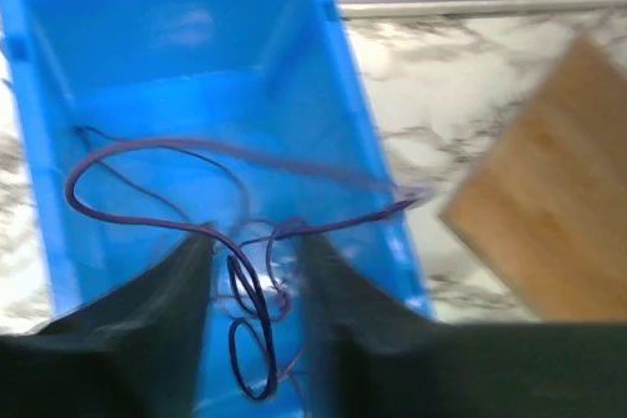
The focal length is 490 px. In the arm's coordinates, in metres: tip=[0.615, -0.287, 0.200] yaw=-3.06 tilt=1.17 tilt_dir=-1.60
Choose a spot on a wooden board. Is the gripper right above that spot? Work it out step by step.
Wooden board: pixel (567, 209)
Spot straight below the gripper: (198, 278)
Offset right in the picture: about 0.275 m
Offset up in the picture: about 0.057 m
Picture right, in the arm's axes = (cos(yaw), sin(yaw)) = (cos(-3.06), sin(-3.06)) = (-0.997, -0.082)
Picture up, in the arm's axes = (-sin(yaw), cos(yaw)) = (0.082, -0.997)
Move = offset right * picture right + offset up * picture up = 0.275 * (-0.997, -0.082) + 0.057 * (0.082, -0.997) = (-0.270, -0.079) m
New position = tip + move = (0.615, -0.287) + (-0.270, -0.079) = (0.345, -0.366) m
Length of the move = sqrt((-0.270)^2 + (-0.079)^2) = 0.281 m
Lined up (within 0.02 m)? 0.281 >= 0.02, so no
